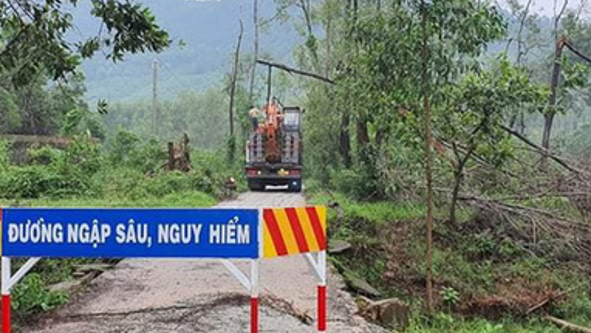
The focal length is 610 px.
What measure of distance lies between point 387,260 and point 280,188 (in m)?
12.2

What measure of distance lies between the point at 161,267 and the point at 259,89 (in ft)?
112

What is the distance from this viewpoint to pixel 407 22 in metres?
10.4

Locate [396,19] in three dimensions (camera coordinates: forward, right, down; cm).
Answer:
(1049, 167, -245)

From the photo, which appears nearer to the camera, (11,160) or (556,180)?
(556,180)

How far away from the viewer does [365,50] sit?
11547 mm

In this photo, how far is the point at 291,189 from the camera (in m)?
25.2

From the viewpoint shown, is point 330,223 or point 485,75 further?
point 330,223

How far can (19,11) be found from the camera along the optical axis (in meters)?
6.43

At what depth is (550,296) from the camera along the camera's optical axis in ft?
44.1

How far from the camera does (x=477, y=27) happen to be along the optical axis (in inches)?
395

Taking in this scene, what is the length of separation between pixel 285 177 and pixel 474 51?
49.4ft

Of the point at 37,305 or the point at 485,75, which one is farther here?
the point at 485,75

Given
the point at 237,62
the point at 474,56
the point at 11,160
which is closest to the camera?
the point at 474,56

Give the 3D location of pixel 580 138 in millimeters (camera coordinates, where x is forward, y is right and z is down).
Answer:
(53637, 23760, -2271)

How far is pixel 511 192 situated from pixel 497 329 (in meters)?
8.12

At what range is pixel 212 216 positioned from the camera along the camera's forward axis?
433cm

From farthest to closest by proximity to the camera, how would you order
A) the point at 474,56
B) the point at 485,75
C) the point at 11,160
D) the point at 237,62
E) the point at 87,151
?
1. the point at 237,62
2. the point at 11,160
3. the point at 87,151
4. the point at 485,75
5. the point at 474,56

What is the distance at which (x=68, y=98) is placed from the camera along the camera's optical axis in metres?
7.47

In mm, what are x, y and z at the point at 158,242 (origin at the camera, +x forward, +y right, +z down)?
(4297, -985, 545)

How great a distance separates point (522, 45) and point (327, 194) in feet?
73.9

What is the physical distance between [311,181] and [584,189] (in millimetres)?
14633

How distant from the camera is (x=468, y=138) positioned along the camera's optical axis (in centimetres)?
1338
